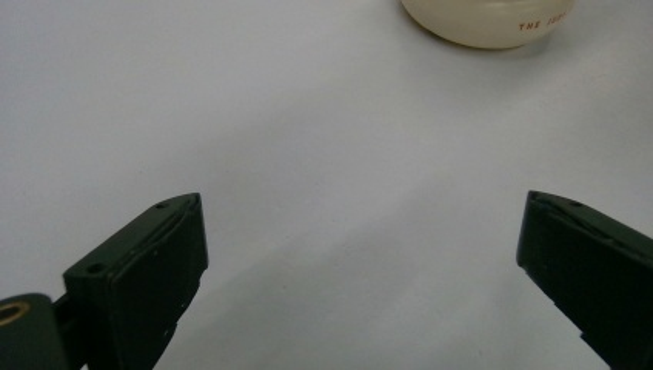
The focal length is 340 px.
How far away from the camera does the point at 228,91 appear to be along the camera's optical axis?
0.573 feet

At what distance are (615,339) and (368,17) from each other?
0.657 ft

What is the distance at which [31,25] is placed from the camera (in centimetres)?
19.7

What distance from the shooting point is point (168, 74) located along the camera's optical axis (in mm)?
180

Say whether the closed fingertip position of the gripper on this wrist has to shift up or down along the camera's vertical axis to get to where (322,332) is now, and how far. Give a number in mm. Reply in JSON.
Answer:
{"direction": "down", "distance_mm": 45}

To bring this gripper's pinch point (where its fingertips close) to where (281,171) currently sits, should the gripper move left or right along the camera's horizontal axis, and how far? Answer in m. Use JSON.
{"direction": "left", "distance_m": 0.030}

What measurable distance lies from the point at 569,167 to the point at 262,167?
0.469ft

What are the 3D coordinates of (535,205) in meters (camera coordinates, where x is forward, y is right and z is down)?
(0.080, 0.050, 0.005)

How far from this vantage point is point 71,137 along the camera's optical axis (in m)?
0.158

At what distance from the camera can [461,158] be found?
0.516 ft

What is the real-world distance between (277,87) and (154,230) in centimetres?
12.5

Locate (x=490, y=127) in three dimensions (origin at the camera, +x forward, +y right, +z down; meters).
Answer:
(0.167, 0.082, -0.029)

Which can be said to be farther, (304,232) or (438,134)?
(438,134)

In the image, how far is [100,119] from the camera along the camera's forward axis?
0.164 m

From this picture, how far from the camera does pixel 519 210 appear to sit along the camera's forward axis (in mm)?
144

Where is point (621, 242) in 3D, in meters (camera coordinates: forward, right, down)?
(0.064, 0.056, 0.011)

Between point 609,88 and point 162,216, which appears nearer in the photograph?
point 162,216

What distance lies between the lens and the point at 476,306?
0.124 meters

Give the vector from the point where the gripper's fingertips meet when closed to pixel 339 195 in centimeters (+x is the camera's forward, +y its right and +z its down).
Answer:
(3.2, -0.4, -0.3)

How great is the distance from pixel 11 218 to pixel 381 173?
15.6 centimetres

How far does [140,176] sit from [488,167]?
0.520 feet

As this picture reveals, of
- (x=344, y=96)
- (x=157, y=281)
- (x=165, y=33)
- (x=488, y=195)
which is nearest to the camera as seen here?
(x=157, y=281)

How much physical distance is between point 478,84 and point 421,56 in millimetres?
36

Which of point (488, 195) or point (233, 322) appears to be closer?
point (233, 322)

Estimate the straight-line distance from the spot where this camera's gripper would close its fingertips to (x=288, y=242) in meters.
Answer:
0.036

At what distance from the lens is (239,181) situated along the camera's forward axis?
0.148m

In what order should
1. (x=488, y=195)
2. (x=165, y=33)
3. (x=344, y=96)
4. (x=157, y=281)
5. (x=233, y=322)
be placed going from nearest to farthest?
(x=157, y=281) → (x=233, y=322) → (x=488, y=195) → (x=344, y=96) → (x=165, y=33)
